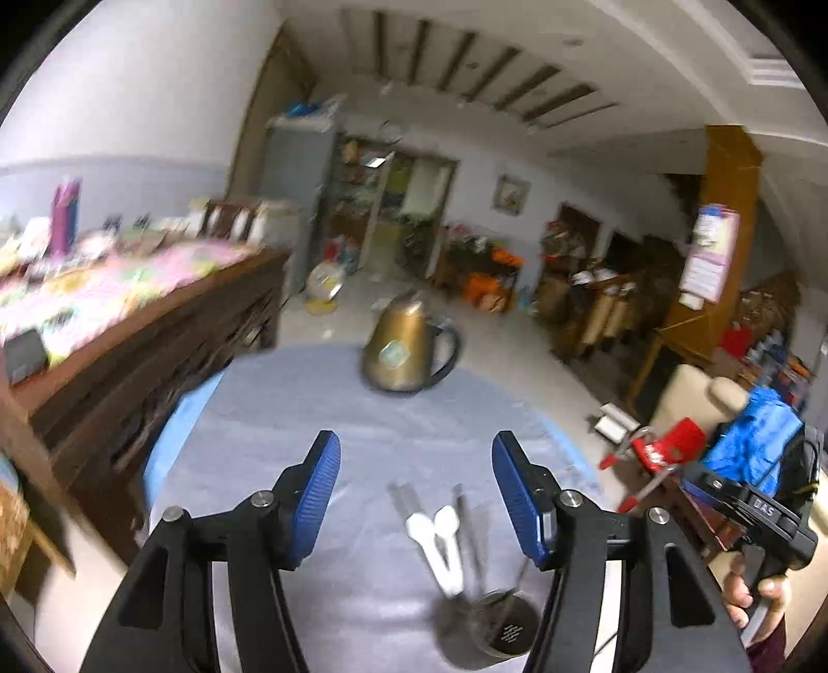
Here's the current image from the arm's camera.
| the brass electric kettle - width | 8 inches. |
| closest to lens, the dark wooden sideboard or the brass electric kettle | The dark wooden sideboard. |
| the red stool z-depth | 51 inches. |
